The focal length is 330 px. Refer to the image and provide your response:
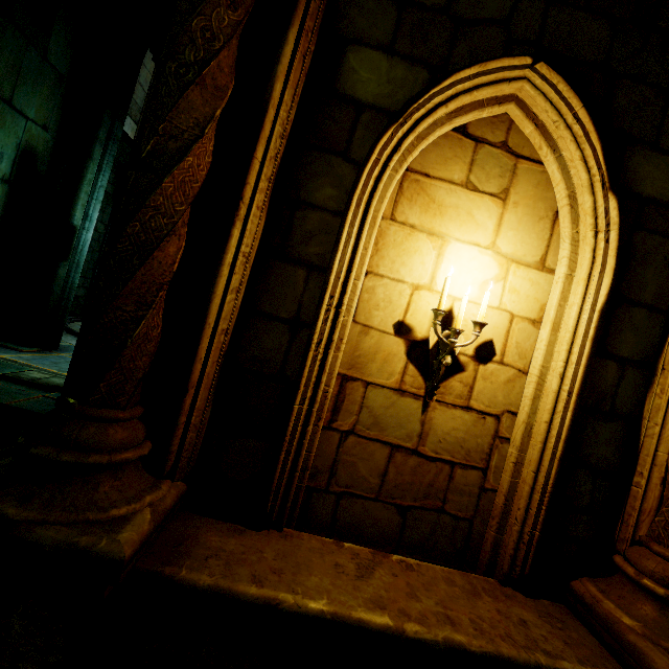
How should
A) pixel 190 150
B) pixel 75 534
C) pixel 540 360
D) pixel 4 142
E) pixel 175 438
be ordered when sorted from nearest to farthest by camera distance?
pixel 75 534 < pixel 190 150 < pixel 175 438 < pixel 540 360 < pixel 4 142

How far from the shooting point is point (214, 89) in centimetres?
218

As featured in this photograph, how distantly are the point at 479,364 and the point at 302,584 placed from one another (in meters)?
2.06

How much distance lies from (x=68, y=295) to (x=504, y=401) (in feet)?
25.5

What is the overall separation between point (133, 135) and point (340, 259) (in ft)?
39.0

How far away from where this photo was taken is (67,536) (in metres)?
1.65

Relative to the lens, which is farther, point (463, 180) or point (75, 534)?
point (463, 180)

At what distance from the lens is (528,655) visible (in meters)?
1.99

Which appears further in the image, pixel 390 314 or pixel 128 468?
pixel 390 314

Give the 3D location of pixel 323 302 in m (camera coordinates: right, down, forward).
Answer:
(-0.08, -0.23, 2.45)

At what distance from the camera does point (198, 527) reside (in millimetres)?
2293

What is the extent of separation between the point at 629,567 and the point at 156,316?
3.80m

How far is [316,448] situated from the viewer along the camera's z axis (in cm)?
273

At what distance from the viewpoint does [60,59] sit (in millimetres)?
5750

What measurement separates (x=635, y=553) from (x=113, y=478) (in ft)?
12.1

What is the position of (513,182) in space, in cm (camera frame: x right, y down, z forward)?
(152, -129, 283)

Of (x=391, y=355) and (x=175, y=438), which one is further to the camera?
(x=391, y=355)

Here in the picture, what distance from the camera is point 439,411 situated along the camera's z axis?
2789 millimetres

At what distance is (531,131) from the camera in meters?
2.77

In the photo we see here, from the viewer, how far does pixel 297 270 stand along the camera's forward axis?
2.52m

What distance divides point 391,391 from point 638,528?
213 cm

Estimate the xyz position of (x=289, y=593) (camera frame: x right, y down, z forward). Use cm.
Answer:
(-26, 151, 195)

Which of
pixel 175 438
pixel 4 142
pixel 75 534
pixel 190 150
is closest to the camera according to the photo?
pixel 75 534
